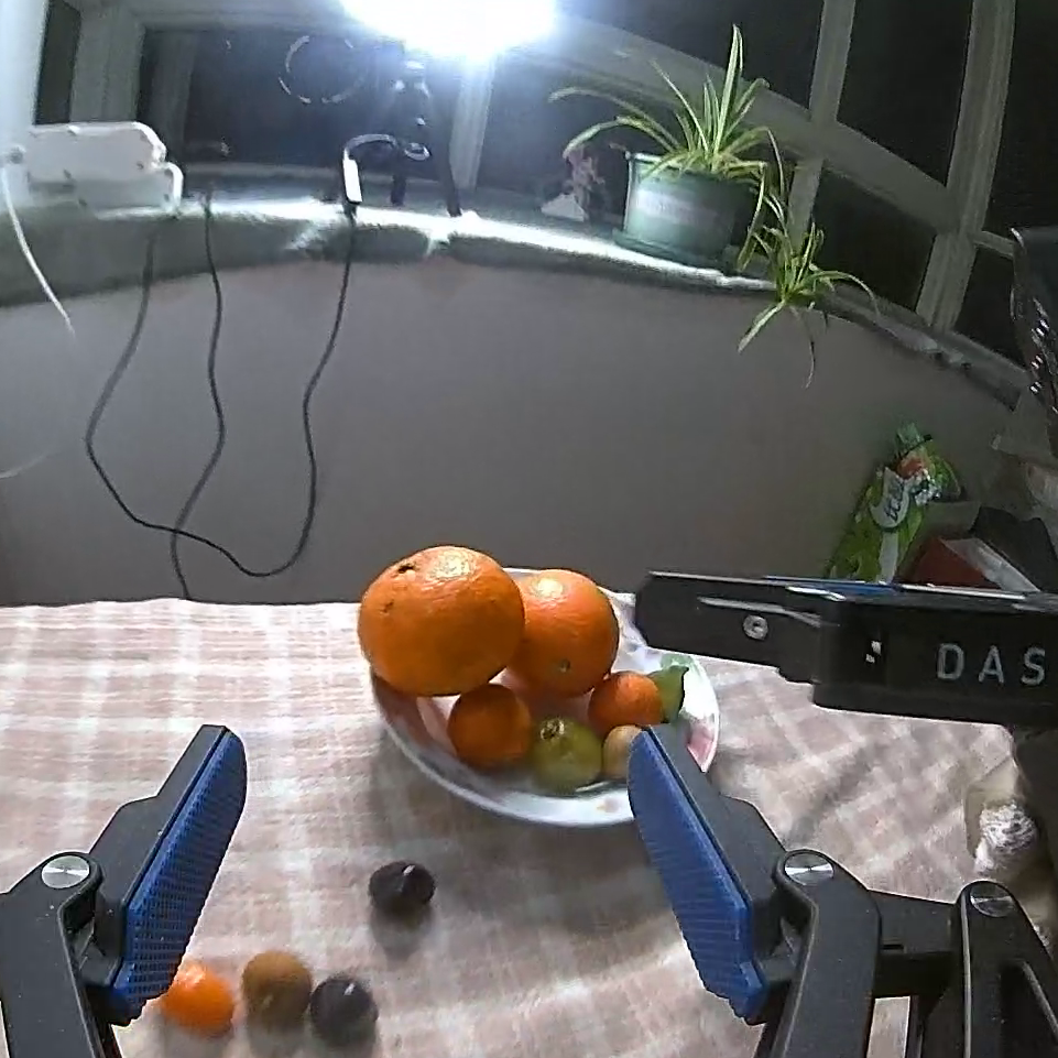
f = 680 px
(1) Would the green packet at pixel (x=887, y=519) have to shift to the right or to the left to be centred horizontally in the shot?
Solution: left
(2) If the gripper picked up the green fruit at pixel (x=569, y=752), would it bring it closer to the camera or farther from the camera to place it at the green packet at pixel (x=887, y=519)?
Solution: farther
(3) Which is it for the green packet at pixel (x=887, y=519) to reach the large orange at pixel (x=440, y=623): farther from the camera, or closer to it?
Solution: closer
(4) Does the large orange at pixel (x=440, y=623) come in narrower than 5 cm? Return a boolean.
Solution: false
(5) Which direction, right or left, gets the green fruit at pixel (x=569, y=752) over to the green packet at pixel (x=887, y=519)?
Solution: right
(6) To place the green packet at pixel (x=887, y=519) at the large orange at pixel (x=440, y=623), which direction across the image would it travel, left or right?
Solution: left
